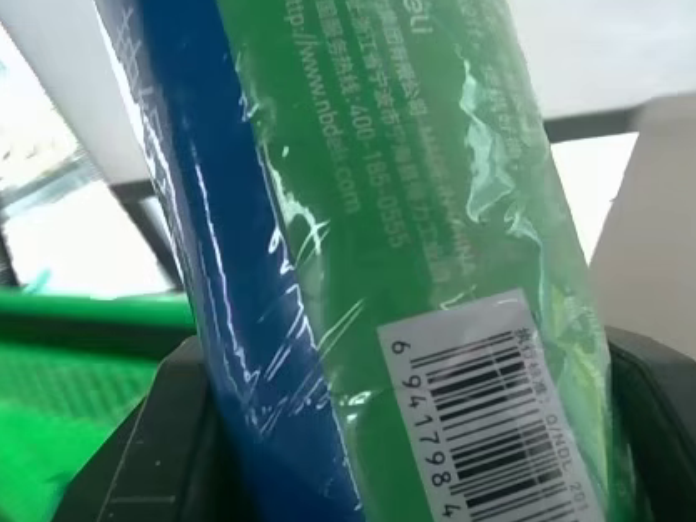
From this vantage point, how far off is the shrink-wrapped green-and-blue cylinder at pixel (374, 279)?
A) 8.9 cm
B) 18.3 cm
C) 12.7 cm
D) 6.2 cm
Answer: D)
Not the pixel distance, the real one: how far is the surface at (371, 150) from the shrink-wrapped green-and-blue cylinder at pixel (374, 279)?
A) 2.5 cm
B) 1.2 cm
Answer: B)
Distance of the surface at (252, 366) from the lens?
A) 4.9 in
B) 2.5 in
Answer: B)
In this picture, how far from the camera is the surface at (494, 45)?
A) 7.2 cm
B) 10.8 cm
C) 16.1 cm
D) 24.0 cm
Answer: A)
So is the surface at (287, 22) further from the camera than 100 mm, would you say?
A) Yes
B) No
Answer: B)
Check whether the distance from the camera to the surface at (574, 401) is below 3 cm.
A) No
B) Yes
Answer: A)
